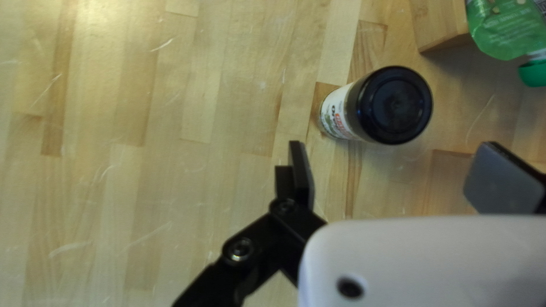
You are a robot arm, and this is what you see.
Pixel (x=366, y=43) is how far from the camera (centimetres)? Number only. 27.1
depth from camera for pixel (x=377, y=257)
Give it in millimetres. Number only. 70
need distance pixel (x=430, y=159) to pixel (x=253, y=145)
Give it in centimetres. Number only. 16.7
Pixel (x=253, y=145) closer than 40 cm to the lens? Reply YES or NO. YES.
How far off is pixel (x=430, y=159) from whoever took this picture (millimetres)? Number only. 282
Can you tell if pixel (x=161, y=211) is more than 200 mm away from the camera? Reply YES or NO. YES.
